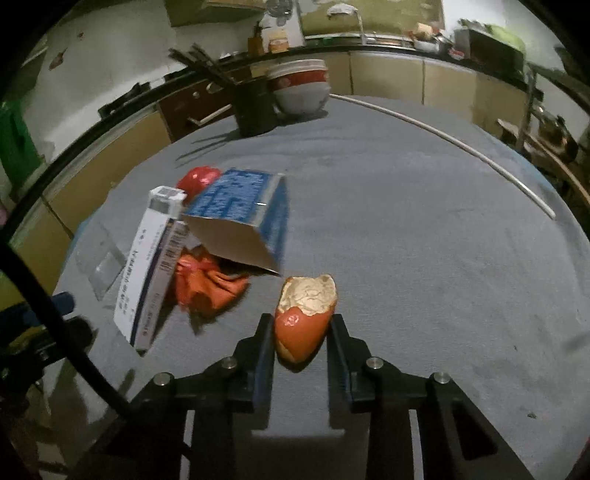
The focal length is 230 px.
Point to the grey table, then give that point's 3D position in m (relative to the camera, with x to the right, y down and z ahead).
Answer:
(424,239), at (0.099, -0.016, 0.158)

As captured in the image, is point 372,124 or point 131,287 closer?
point 131,287

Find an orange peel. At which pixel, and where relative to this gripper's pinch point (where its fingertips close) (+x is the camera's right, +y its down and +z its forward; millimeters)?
[305, 316], offset (2, -10, -25)

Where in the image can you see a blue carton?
(244, 218)

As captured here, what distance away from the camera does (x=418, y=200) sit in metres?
0.186

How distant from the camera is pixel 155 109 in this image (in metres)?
0.461

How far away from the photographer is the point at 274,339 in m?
0.107

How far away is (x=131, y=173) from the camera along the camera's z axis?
0.389 m

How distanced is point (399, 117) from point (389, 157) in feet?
0.605

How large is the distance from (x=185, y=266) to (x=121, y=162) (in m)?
0.548

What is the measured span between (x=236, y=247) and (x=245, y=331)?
0.055 metres

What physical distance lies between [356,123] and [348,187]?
0.198 meters

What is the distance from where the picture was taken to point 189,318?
15.0cm

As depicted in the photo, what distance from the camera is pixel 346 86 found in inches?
40.58

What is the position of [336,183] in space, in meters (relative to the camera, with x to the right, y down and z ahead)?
(0.037, -0.077, 0.217)

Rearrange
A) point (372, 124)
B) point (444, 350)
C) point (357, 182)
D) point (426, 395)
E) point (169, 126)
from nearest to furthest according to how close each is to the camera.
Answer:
point (426, 395)
point (444, 350)
point (357, 182)
point (372, 124)
point (169, 126)

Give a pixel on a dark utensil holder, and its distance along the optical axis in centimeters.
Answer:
(254, 106), 31.1 centimeters

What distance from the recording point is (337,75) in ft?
3.251

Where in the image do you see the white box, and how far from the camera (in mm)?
[156, 266], 133 mm

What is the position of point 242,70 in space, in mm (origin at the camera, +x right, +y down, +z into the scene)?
(-257, -856, 735)

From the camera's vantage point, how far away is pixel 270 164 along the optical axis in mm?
262

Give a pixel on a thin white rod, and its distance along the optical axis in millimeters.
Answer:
[462,147], 245 millimeters

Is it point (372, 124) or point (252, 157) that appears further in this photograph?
point (372, 124)
